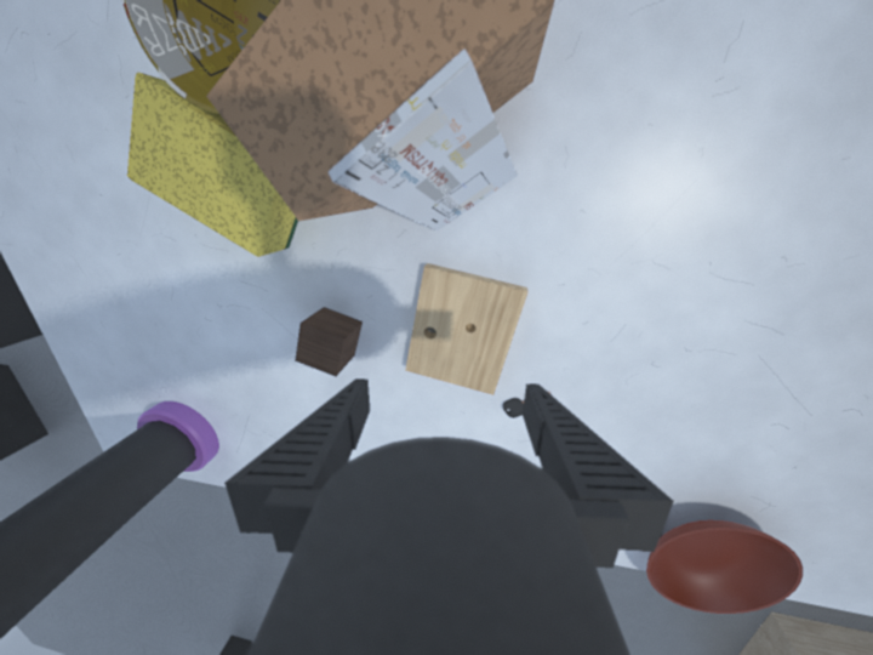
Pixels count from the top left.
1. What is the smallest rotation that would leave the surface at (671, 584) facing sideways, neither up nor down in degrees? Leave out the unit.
39
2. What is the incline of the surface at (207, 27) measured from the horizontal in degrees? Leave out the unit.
57
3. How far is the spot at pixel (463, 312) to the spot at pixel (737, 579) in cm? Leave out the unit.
36.2
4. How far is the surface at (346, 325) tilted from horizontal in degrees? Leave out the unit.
90
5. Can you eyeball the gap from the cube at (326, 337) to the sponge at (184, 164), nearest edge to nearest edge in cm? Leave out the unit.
5.5
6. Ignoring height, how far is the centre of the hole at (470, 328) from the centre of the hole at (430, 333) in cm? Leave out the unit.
3.3
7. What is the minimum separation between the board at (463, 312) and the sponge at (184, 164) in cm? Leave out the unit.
10.4
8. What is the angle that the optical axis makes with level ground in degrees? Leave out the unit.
64
